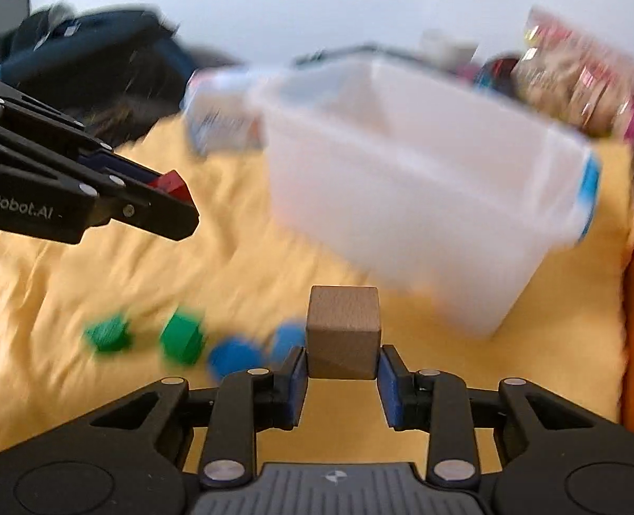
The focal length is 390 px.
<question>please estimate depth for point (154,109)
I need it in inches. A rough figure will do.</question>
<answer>About 37 in from the camera.</answer>
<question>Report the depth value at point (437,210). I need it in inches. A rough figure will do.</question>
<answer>About 10 in from the camera.</answer>
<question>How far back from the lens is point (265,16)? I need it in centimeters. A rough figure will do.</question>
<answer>Maybe 87 cm.</answer>
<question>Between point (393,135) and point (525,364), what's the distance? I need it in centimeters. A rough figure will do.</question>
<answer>Estimated: 28 cm.</answer>
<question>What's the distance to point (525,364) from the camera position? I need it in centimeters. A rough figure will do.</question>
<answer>Depth: 27 cm.</answer>
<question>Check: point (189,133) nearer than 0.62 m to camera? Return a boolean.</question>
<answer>true</answer>
